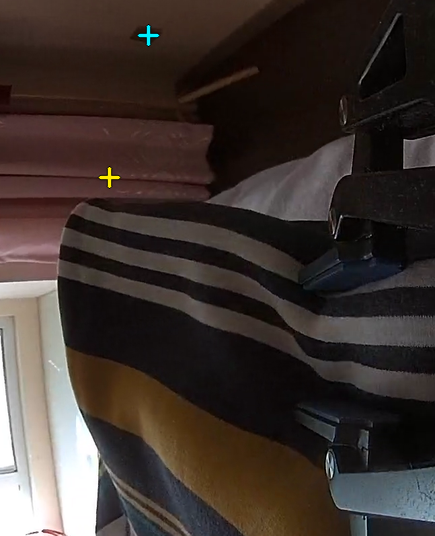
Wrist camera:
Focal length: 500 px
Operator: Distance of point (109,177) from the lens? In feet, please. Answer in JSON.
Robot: {"answer_ft": 4.8}
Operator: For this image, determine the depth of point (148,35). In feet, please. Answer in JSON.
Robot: {"answer_ft": 4.9}
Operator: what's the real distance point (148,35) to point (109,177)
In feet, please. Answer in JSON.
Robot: {"answer_ft": 1.6}
